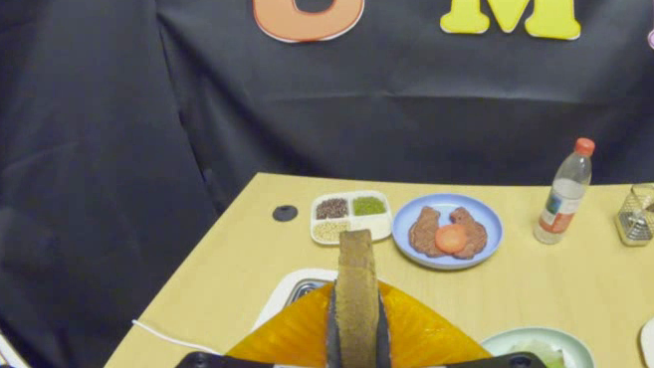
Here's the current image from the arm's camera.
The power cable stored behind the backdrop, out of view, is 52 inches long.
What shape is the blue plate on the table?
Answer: Round
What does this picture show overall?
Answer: It shows a light wooden table set with plates of food, a divided tray and a bottle, in front of a black cloth backdrop with colourful letters.
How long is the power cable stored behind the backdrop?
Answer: The power cable is 52 inches long.
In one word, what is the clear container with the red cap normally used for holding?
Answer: Liquid
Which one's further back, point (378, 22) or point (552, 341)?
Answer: point (378, 22)
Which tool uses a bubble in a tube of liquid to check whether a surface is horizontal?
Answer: A spirit level
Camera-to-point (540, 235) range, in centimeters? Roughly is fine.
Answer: 50
